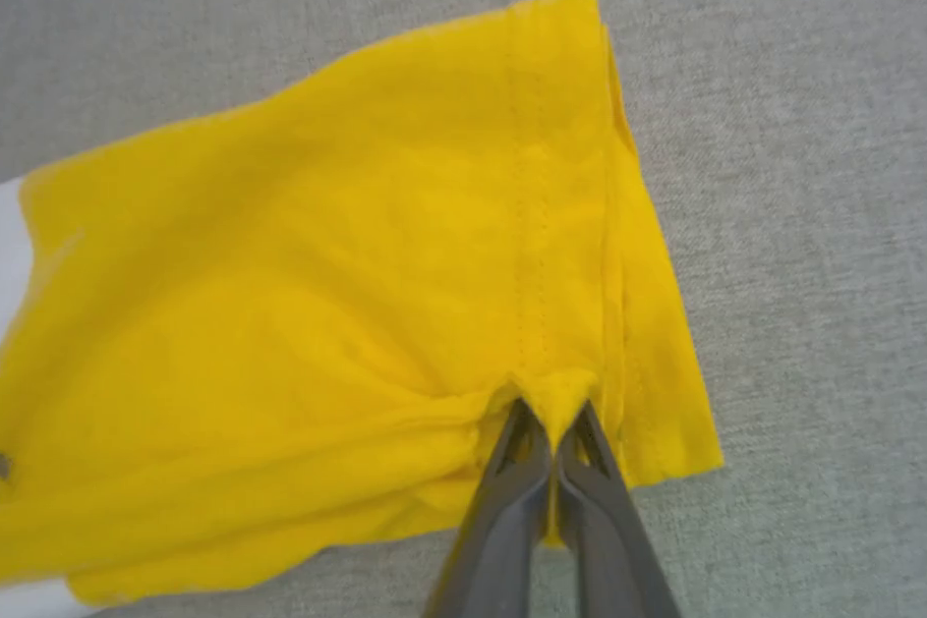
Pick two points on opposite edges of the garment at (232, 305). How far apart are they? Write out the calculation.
Physical size ≈ 11.1 cm
Opposite edges: (184, 121), (300, 562)
Size in pixels = sqrt((300 - 184)^2 + (562 - 121)^2) = 456 px
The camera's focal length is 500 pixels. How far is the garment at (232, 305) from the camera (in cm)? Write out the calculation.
Depth = focal length * physical size / size in pixels = 500 * 11.1 / 456 = 12.2 cm
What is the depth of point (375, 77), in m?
0.115
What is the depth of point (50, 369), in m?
0.124
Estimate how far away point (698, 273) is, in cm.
10.7
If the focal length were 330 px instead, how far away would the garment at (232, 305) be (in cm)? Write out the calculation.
Depth = focal length * physical size / size in pixels = 330 * 11.1 / 456 = 8.0 cm
